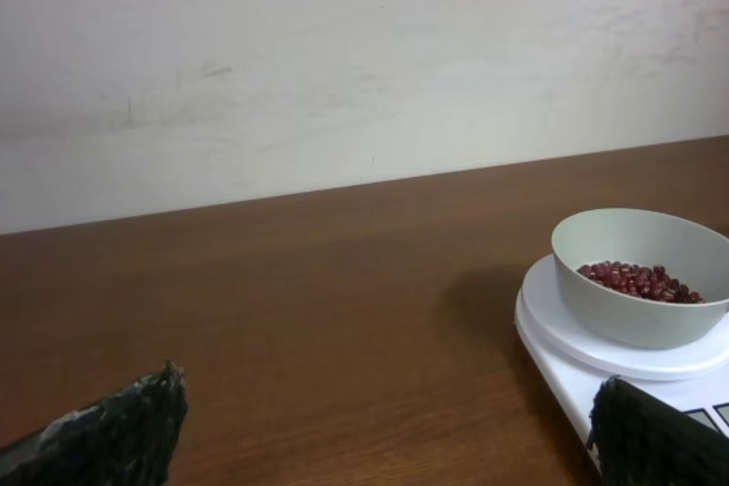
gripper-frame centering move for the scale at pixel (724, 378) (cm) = 20.6 right; 12.3 down
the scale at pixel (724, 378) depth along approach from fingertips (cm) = 13.7
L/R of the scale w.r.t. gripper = right
